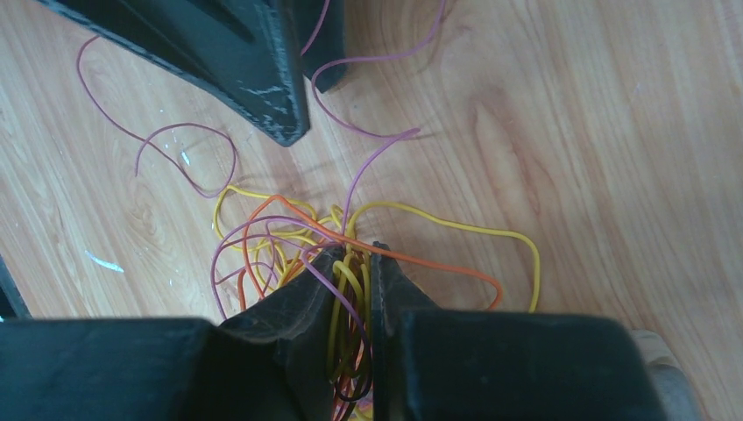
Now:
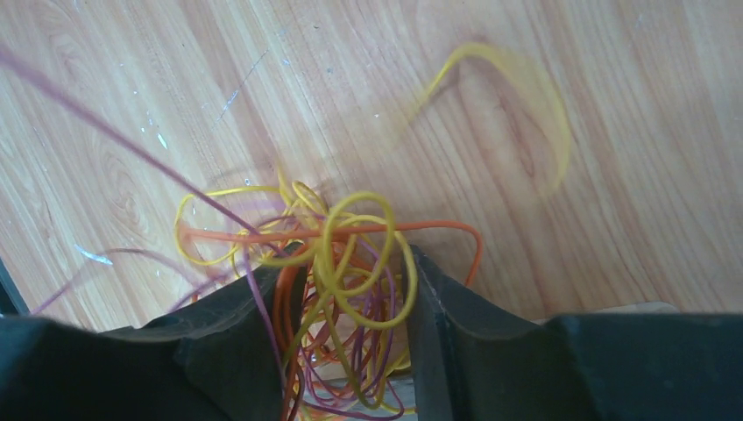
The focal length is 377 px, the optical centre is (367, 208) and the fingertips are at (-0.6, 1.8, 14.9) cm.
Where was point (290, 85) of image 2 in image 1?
[318, 118]
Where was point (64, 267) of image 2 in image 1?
[72, 272]
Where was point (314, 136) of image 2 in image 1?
[338, 164]
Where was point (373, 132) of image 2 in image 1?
[394, 164]
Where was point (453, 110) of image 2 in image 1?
[470, 151]
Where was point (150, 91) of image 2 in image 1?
[177, 111]
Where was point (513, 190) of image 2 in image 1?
[520, 225]
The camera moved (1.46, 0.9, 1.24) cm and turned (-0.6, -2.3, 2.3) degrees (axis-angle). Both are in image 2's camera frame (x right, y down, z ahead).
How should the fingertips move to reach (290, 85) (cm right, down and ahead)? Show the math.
Match in image 1: (318, 118)
Lens distortion: small
Without the rotation = (318, 118) rotated by (0.6, 2.3, -2.3) degrees = (330, 116)
Disparity in x = 330 - 290 = 40 px
Pixels from centre = 330 - 367 = -37 px
Depth = (focal length * move right - pixels from centre * move ahead) / disparity = (377 * 1.46 - (-37) * 1.24) / 40 = (550.42 - (-45.88)) / 40 = 596.3 / 40 = 14.9 cm
Right of the camera = (x - centre x) * depth / focal length = (290 - 367) * 14.9 / 377 = -3.0 cm
Down from the camera = (y - centre y) * depth / focal length = (85 - 208) * 14.9 / 377 = -4.9 cm
From the fingertips = (right, down, depth) - fingertips = (-3.0, -4.9, 14.9) - (-0.6, 1.8, 14.9) = (-2.4, -6.7, 0.0) cm
Between the fingers? no
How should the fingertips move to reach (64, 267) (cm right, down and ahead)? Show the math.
Match in image 1: (72, 272)
Lens distortion: small
Without the rotation = (72, 272) rotated by (0.6, 2.3, -2.3) degrees = (99, 277)
Disparity in x = 99 - 64 = 35 px
Pixels from centre = 99 - 367 = -268 px
Depth = (focal length * move right - pixels from centre * move ahead) / disparity = (377 * 1.46 - (-268) * 1.24) / 35 = (550.42 - (-332.32)) / 35 = 882.74 / 35 = 25.2 cm
Right of the camera: about -20.6 cm
Down from the camera: about 4.0 cm
From the fingertips = (right, down, depth) - fingertips = (-20.6, 4.0, 25.2) - (-0.6, 1.8, 14.9) = (-20.0, 2.2, 10.3) cm
Between the fingers? no
